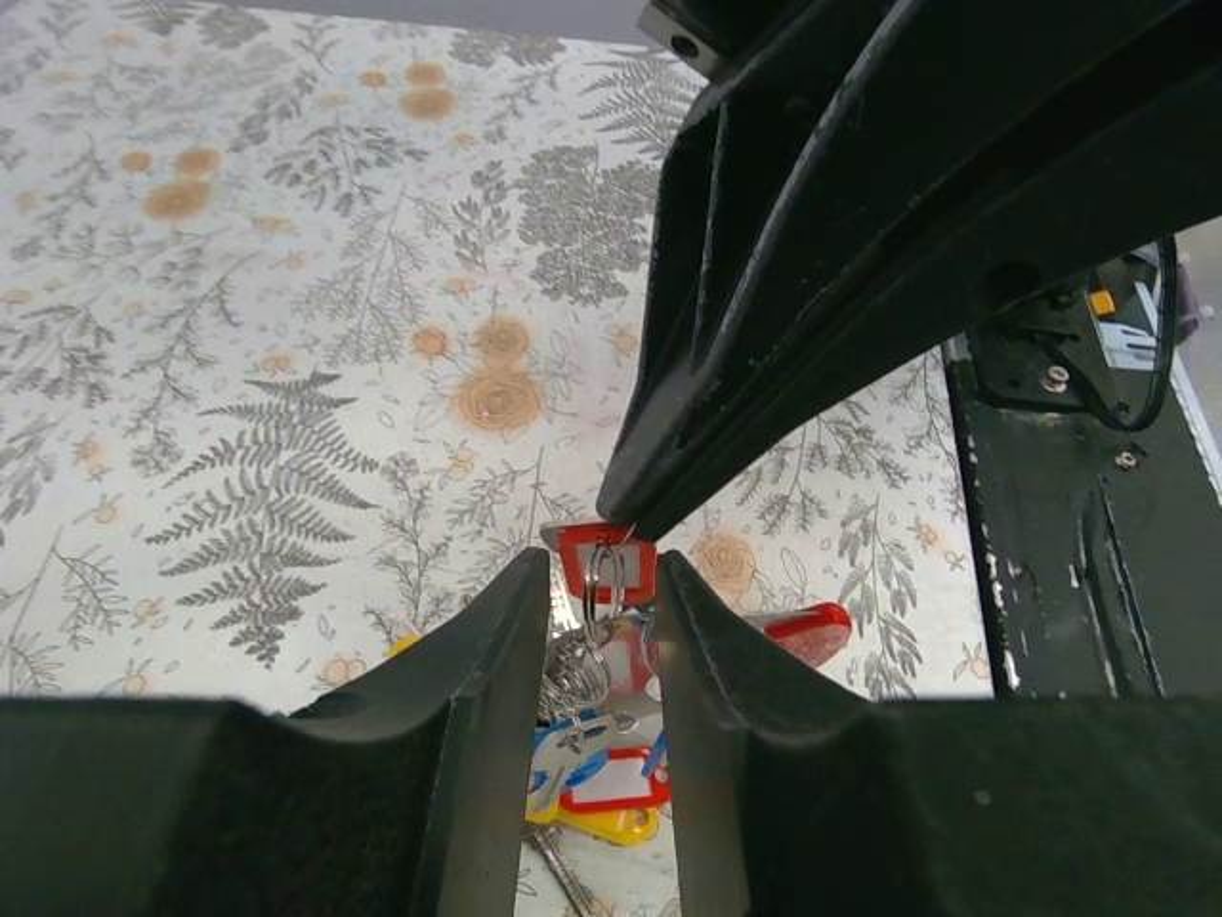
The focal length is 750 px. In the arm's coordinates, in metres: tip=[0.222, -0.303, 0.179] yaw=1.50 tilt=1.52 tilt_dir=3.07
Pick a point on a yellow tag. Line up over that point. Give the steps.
Yellow tag: at (631, 826)
Where the gripper would land: (596, 598)
Error right in the picture ≈ 0.014 m
Error up in the picture ≈ -0.017 m
Picture right, in the arm's axes = (cos(yaw), sin(yaw)) = (cos(1.50), sin(1.50)) = (0.071, 0.997)
Picture up, in the arm's axes = (-sin(yaw), cos(yaw)) = (-0.997, 0.071)
Move = error right * picture right + error up * picture up = 0.014 * (0.071, 0.997) + (-0.017) * (-0.997, 0.071) = (0.018, 0.013) m
New position = tip + move = (0.222, -0.303) + (0.018, 0.013) = (0.240, -0.290) m
Length of the move = sqrt(0.018^2 + 0.013^2) = 0.022 m
Lined up to begin with (within 0.02 m)? 0.022 >= 0.02, so no
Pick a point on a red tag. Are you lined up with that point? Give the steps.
Red tag: at (596, 535)
Where the gripper would land: (596, 598)
Error right in the picture ≈ -0.001 m
Error up in the picture ≈ 0.009 m
Picture right, in the arm's axes = (cos(yaw), sin(yaw)) = (cos(1.50), sin(1.50)) = (0.071, 0.997)
Picture up, in the arm's axes = (-sin(yaw), cos(yaw)) = (-0.997, 0.071)
Move = error right * picture right + error up * picture up = -0.001 * (0.071, 0.997) + 0.009 * (-0.997, 0.071) = (-0.009, 0.000) m
New position = tip + move = (0.222, -0.303) + (-0.009, 0.000) = (0.213, -0.303) m
Length of the move = sqrt((-0.009)^2 + 0.000^2) = 0.009 m
Lined up (within 0.02 m)? 0.009 < 0.02, so yes
